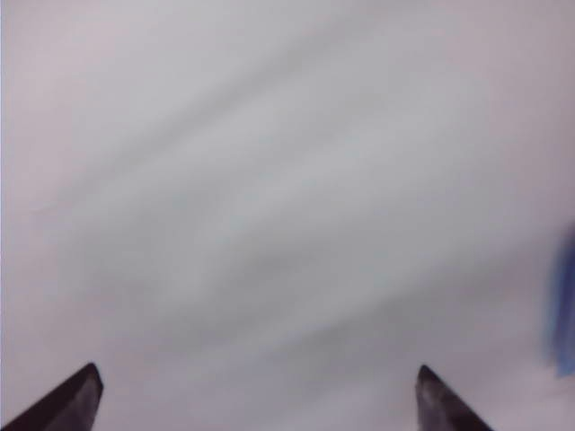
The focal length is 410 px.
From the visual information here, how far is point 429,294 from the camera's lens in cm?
12.7

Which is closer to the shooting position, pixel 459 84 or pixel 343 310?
pixel 459 84

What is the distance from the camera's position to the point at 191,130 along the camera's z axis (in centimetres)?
12.0

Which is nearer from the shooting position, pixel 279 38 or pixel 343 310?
pixel 279 38

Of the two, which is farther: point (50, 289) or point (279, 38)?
point (50, 289)

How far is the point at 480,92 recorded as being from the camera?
0.11 meters

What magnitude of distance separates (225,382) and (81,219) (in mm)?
74

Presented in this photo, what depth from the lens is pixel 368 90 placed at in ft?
0.37

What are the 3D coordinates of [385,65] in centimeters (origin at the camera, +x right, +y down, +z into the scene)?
(2.4, -4.1, 11.0)

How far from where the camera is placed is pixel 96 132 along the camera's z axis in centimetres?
12.3

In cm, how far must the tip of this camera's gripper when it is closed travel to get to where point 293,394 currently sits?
5.5

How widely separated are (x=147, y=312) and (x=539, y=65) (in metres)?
0.14

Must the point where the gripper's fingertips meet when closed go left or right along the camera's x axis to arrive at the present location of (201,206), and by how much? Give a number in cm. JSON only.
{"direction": "left", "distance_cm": 2.0}

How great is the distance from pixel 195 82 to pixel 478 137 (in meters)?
0.08

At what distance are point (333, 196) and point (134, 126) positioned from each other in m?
0.06

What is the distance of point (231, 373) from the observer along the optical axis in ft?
0.47

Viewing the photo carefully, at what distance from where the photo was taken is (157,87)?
0.12 meters

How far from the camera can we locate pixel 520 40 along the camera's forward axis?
0.10m

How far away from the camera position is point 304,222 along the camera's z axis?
0.12m

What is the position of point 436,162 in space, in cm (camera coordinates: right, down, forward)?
(4.0, -1.5, 11.6)

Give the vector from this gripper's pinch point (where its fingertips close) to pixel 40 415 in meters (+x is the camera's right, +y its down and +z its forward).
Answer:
(-0.039, 0.000, -0.017)

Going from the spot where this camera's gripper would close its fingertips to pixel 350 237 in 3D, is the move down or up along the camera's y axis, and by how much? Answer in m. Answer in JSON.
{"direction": "up", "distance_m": 0.031}

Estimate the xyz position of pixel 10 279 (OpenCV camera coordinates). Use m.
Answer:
(-0.098, 0.022, 0.141)

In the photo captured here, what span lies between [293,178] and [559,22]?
79 millimetres

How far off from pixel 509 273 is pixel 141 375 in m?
0.13
